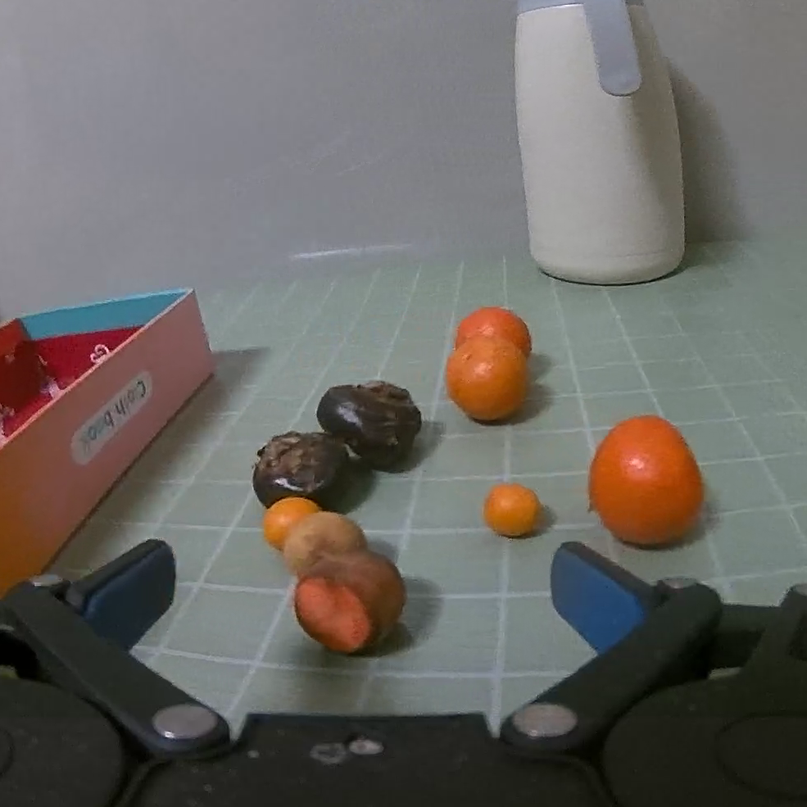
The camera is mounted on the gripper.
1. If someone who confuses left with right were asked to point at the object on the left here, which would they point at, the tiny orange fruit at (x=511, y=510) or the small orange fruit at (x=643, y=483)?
the small orange fruit
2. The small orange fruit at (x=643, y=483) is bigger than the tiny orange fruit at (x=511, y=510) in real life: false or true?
true
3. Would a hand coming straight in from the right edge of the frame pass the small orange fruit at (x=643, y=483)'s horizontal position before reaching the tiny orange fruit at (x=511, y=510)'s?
yes
